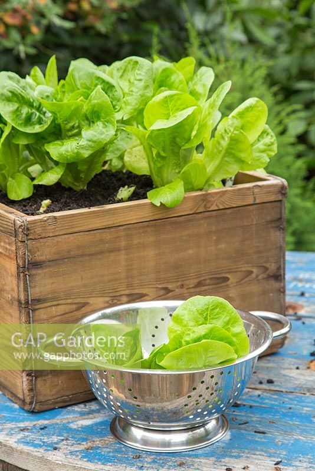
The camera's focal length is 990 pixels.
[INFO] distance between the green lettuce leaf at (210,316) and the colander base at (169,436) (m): 0.17
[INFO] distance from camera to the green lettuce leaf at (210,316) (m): 1.24
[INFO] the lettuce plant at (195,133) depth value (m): 1.40
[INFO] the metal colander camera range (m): 1.21
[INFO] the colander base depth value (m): 1.27
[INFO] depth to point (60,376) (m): 1.39
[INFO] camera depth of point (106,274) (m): 1.39
